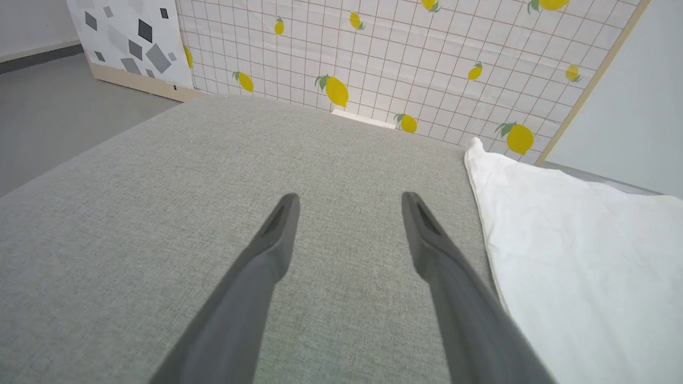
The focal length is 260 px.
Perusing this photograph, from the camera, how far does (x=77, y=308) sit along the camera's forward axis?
139 millimetres

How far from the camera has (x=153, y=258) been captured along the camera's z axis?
0.167 m

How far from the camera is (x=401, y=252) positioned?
19.6 centimetres

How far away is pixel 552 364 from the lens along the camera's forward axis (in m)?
0.144

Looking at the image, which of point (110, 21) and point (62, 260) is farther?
point (110, 21)

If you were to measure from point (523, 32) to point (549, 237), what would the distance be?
670 mm

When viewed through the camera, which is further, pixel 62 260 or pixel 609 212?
pixel 609 212

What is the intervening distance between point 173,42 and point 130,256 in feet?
3.483

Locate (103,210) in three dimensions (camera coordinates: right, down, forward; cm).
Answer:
(-17.8, 1.4, 19.1)

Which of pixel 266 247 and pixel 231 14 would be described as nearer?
pixel 266 247

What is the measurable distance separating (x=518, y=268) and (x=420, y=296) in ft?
0.281

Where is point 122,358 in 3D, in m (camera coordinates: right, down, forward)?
(-0.108, 0.082, 0.126)

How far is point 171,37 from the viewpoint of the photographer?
0.901 meters

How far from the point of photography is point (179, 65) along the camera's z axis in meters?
0.968

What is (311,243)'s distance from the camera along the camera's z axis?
0.633 feet

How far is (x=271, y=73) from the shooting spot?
0.896 metres

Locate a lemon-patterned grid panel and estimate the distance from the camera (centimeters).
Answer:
(400,63), 76.8 centimeters

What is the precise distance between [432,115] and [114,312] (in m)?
0.867

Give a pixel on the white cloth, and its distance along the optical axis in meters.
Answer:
(577, 256), 0.215 meters
